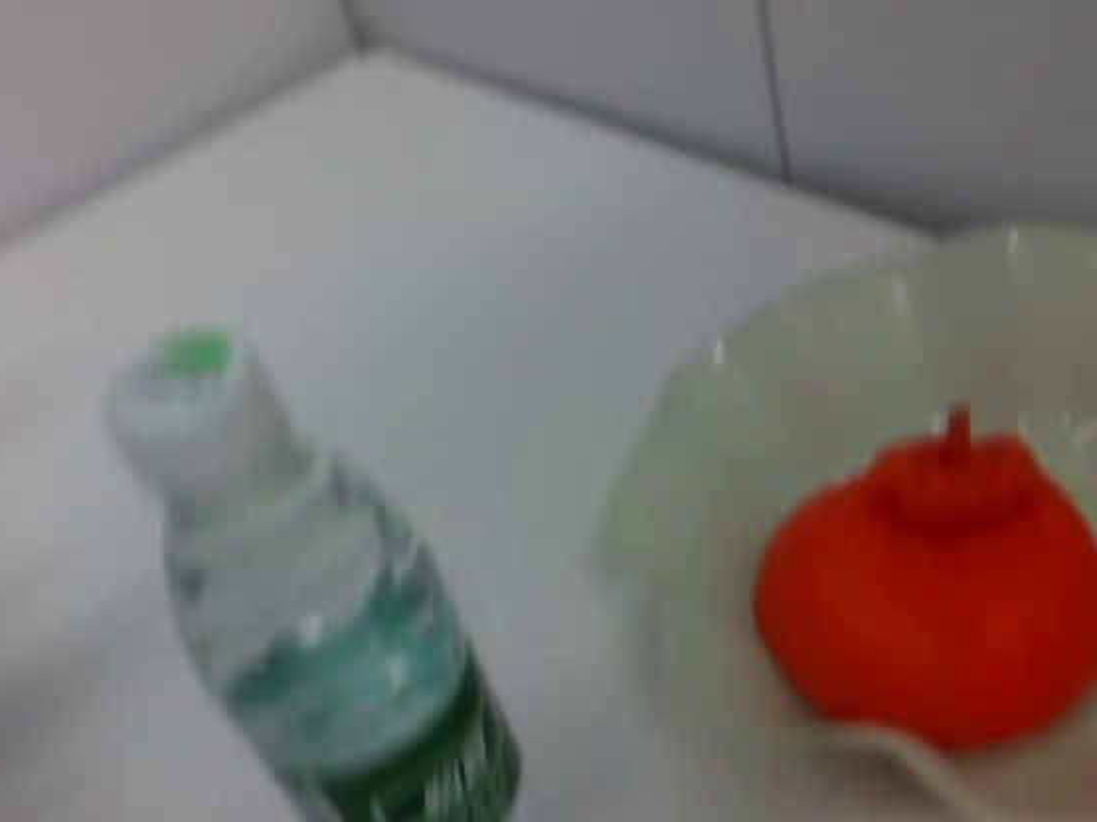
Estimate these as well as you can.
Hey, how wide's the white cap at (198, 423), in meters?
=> 0.031 m.
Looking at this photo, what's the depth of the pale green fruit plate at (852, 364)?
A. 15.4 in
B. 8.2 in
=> A
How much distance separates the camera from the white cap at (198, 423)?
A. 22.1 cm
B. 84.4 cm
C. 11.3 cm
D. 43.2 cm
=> A
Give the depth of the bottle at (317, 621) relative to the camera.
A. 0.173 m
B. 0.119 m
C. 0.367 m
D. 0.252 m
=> D
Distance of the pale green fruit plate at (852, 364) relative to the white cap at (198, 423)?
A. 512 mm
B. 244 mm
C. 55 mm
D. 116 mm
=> B
